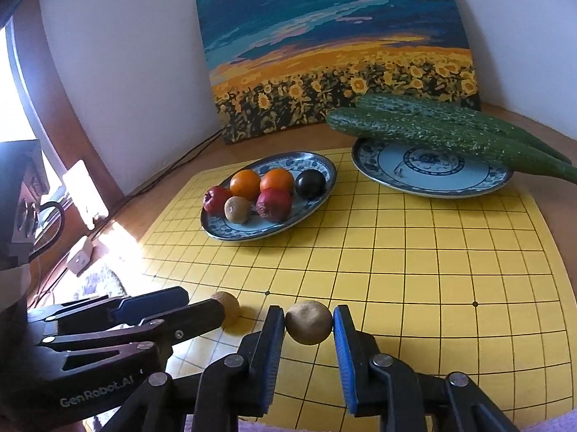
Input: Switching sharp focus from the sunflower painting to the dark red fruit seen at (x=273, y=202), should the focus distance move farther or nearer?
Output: nearer
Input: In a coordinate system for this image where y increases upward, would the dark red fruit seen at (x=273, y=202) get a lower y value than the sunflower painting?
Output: yes
